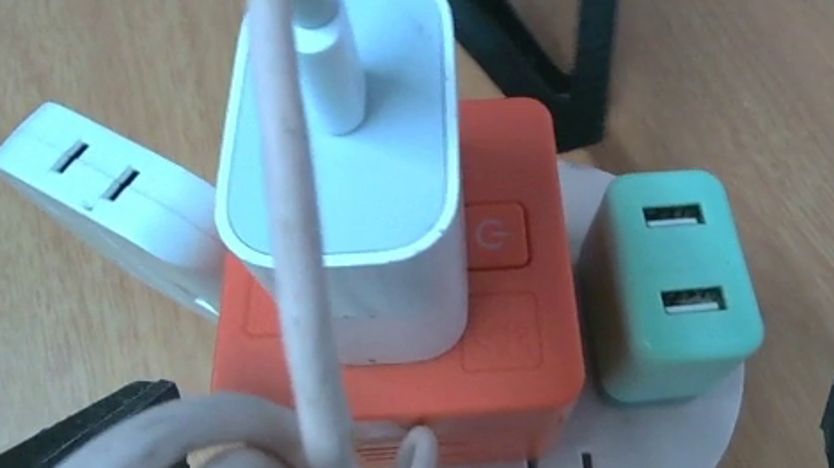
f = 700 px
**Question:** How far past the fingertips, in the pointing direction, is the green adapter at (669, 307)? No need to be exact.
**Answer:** 0.04 m

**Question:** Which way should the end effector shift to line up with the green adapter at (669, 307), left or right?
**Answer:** right

